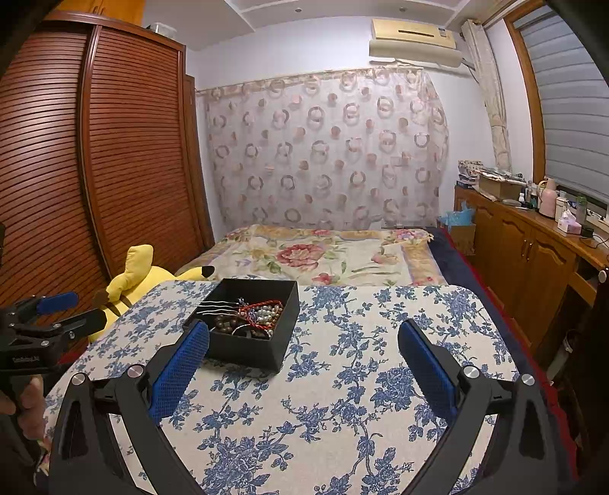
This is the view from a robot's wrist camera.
[request] Of point (248,145) and point (201,339), which sits deeper in the scene?
a. point (248,145)
b. point (201,339)
[reply] a. point (248,145)
[request] Of point (184,201) and point (333,157), which sits deeper in the scene?
a. point (333,157)
b. point (184,201)
[reply] a. point (333,157)
[request] Of point (465,298) and point (296,166), which sits deeper in the scene?
a. point (465,298)
b. point (296,166)
[reply] b. point (296,166)
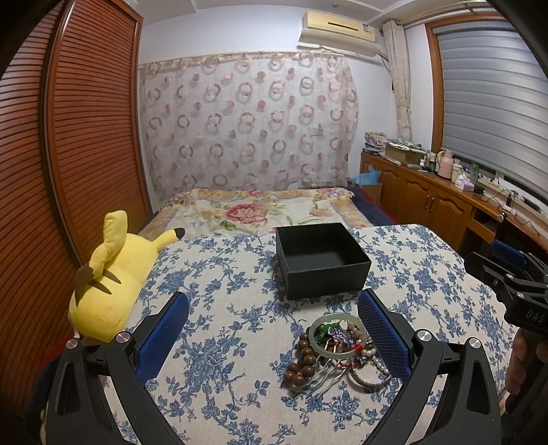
[request] Of point (121,118) and point (161,287), which sits deeper in the scene?
a. point (161,287)
b. point (121,118)
[reply] b. point (121,118)
[request] Of point (260,187) and point (258,250), which sits deeper in the scene?
a. point (260,187)
b. point (258,250)
[reply] a. point (260,187)
[request] Of point (356,216) and point (195,108), which sits deeper in the scene?
a. point (195,108)
b. point (356,216)
[reply] a. point (195,108)
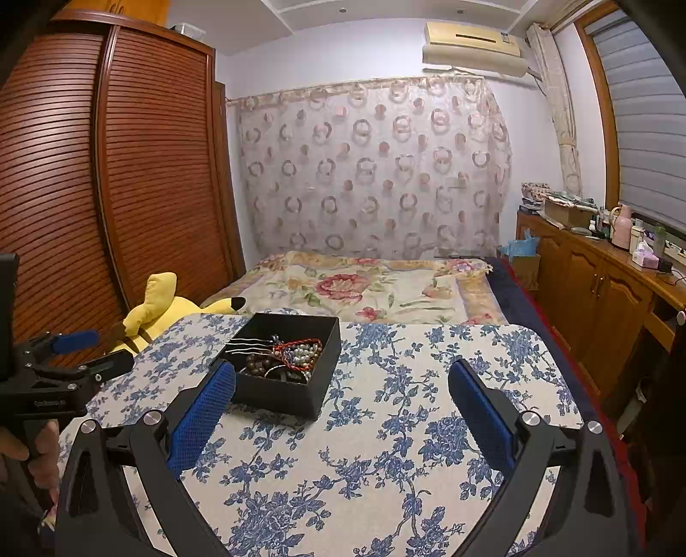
[request] Of point (166,178) and point (467,190), which sits deeper in the scene?
a. point (166,178)
b. point (467,190)
[reply] b. point (467,190)
[request] Of point (185,225) and point (233,129), which sits deeper in the scene?
a. point (233,129)
b. point (185,225)
[reply] a. point (233,129)
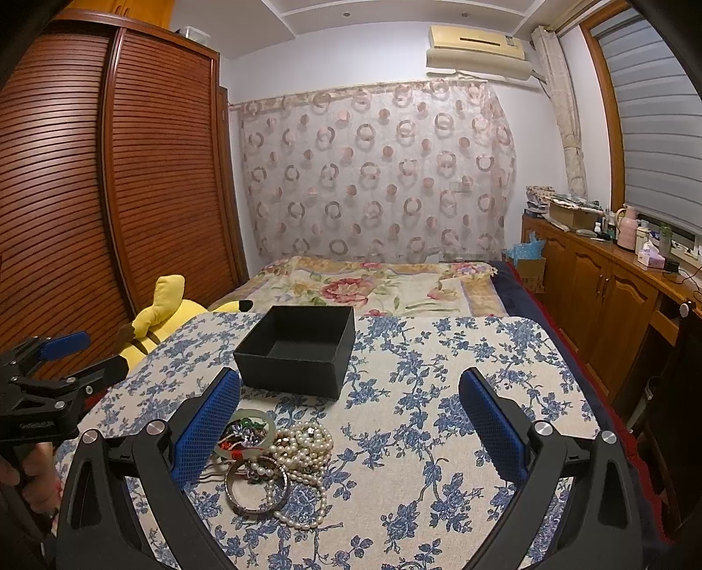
[request] Of point (310,63) and point (230,441), which sits deeper in the scene?
a. point (310,63)
b. point (230,441)
[reply] a. point (310,63)
